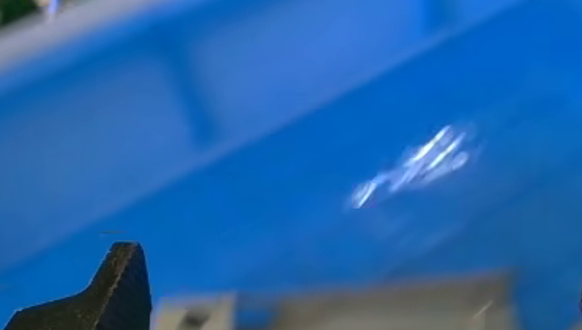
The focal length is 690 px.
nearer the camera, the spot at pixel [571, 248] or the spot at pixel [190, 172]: The spot at pixel [571, 248].
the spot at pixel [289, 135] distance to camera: 33.6 cm.
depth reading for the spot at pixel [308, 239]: 29.2 cm.
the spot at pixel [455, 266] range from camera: 27.2 cm.
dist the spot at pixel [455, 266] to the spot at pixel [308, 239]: 6.2 cm.
